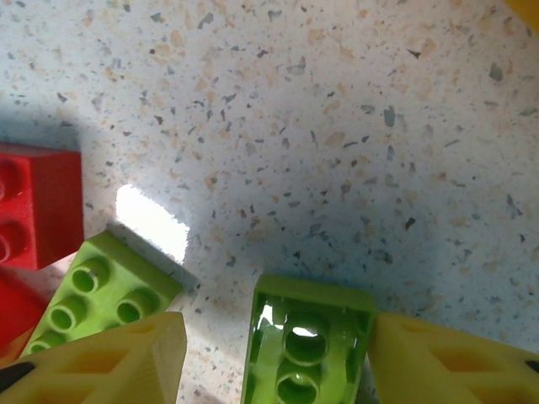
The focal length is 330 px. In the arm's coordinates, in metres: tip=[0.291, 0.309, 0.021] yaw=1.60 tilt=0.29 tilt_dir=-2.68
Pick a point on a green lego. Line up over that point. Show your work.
Green lego: at (312, 327)
Where the gripper would land: (275, 327)
Gap right in the image ~ 0.010 m
Gap up in the image ~ 0.002 m
Image right, in the arm's axes = (cos(yaw), sin(yaw)) = (cos(1.60), sin(1.60)) = (-0.029, 1.000)
Image up, in the arm's axes = (-sin(yaw), cos(yaw)) = (-1.000, -0.029)
Move = gap right * image right + gap up * image up = 0.010 * (-0.029, 1.000) + 0.002 * (-1.000, -0.029) = (-0.002, 0.010) m
Target = tip + move = (0.291, 0.309) + (-0.002, 0.010) = (0.289, 0.319) m
Length of the move = sqrt((-0.002)**2 + 0.010**2) = 0.010 m
Lined up before moving (within 0.02 m)? 0.010 < 0.02, so yes
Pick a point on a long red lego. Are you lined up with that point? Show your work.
Long red lego: at (42, 231)
Where the gripper would land: (275, 327)
Gap right in the image ~ -0.063 m
Gap up in the image ~ 0.029 m
Image right, in the arm's axes = (cos(yaw), sin(yaw)) = (cos(1.60), sin(1.60)) = (-0.029, 1.000)
Image up, in the arm's axes = (-sin(yaw), cos(yaw)) = (-1.000, -0.029)
Move = gap right * image right + gap up * image up = -0.063 * (-0.029, 1.000) + 0.029 * (-1.000, -0.029) = (-0.027, -0.064) m
Target = tip + move = (0.291, 0.309) + (-0.027, -0.064) = (0.264, 0.245) m
Length of the move = sqrt((-0.027)**2 + (-0.064)**2) = 0.069 m
Lined up (within 0.02 m)? 0.069 >= 0.02, so no
